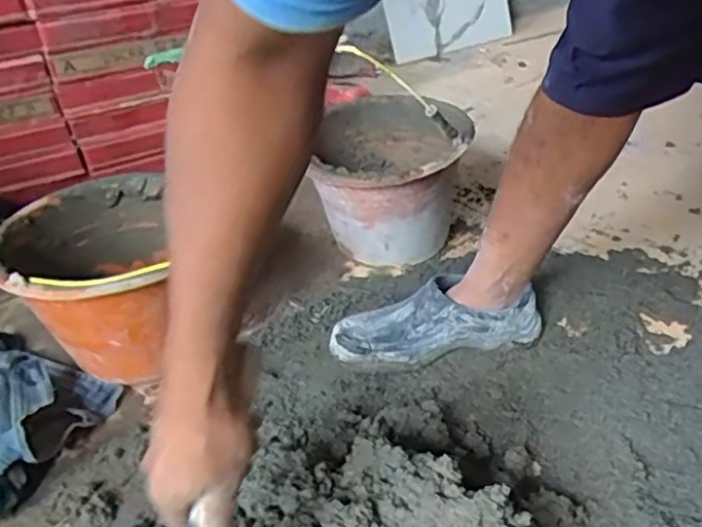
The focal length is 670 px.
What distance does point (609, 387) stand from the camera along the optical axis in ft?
2.645

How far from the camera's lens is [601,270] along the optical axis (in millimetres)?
1020

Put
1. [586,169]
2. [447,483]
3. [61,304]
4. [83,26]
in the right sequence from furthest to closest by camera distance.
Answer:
[83,26]
[61,304]
[586,169]
[447,483]

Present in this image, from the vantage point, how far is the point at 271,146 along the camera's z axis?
1.364 ft

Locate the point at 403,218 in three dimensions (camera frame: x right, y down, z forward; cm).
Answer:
(8.2, -6.6, 99.9)

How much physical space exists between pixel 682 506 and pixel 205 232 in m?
0.555

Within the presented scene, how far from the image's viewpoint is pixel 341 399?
84.1cm

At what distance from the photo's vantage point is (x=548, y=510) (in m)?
0.642

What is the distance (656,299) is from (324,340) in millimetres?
485

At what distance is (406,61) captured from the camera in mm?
1838

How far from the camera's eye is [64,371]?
969mm

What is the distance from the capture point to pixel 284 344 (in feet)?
3.135

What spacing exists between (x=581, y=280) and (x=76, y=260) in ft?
2.422

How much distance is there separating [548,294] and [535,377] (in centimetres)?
18.6

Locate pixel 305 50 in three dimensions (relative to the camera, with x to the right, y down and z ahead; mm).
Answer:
(-25, -126, 407)

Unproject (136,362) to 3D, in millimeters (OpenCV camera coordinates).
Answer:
(-270, 129, 901)

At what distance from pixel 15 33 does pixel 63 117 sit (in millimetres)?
154

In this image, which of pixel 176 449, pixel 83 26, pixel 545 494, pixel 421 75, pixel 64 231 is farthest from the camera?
pixel 421 75

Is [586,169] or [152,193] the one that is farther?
[152,193]

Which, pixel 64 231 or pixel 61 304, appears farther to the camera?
pixel 64 231

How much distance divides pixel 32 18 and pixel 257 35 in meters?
1.012

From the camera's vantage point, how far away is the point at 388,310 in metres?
0.897

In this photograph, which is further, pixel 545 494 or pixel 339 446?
pixel 339 446
